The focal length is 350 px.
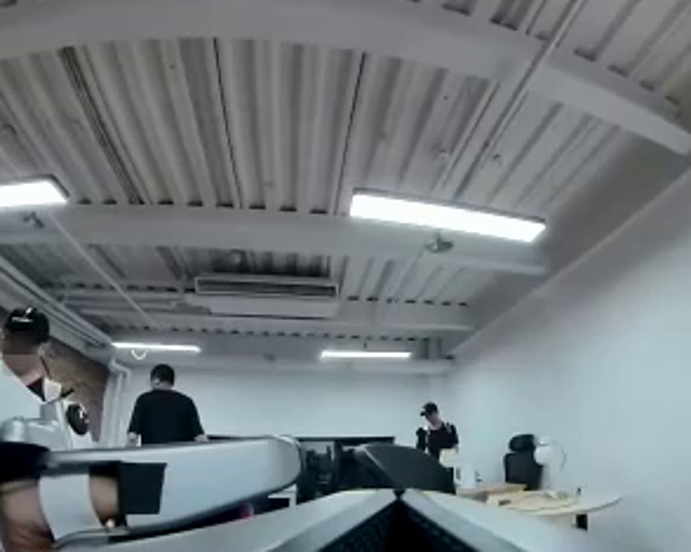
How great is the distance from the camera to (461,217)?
1.920 meters

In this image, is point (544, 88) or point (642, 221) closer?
point (544, 88)

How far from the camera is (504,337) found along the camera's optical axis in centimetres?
377.3

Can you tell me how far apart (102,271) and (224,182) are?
165.1cm

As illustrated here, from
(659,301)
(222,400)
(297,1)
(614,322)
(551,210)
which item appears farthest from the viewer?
(222,400)

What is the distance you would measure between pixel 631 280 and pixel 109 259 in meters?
4.803

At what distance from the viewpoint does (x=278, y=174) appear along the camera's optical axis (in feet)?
8.308

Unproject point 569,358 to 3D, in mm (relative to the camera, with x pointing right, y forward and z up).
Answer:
(1974, 2674, -698)

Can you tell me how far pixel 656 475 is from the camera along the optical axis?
1584 millimetres

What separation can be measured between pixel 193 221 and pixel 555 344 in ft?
10.809

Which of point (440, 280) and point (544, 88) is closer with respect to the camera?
point (544, 88)

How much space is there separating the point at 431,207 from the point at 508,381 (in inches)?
107.00

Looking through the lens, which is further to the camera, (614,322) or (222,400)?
(222,400)

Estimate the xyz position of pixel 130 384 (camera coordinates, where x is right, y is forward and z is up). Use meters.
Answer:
(-3.374, 5.016, -1.577)

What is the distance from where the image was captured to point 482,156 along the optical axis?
5.865 feet

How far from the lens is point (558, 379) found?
9.164ft

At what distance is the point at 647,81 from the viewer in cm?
151.9

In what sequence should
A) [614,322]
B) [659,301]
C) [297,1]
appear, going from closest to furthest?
[297,1], [659,301], [614,322]

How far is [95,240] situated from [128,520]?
332.6 centimetres

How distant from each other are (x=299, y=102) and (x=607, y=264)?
8.249 feet

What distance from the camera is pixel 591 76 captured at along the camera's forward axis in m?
1.424

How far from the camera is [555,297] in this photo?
295.7 centimetres

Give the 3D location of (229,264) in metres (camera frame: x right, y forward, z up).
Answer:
(-1.193, 3.629, 0.132)
